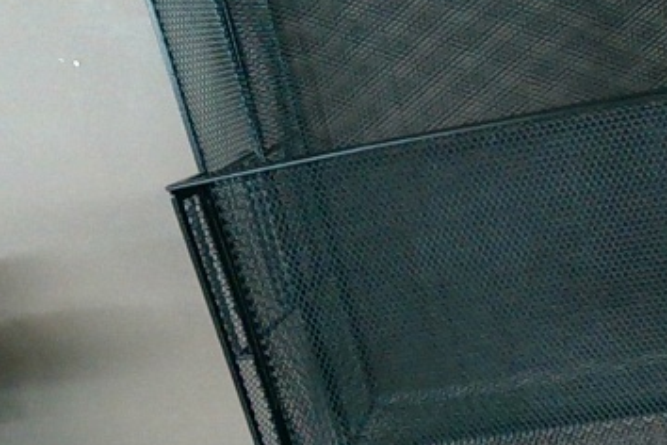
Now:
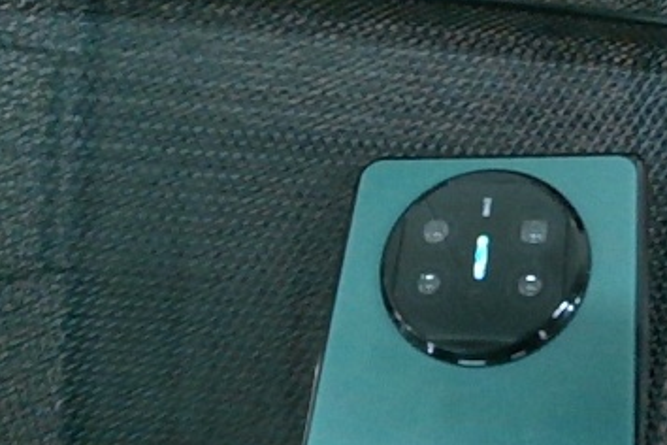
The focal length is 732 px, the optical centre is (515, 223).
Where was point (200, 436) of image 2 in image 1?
[443, 348]
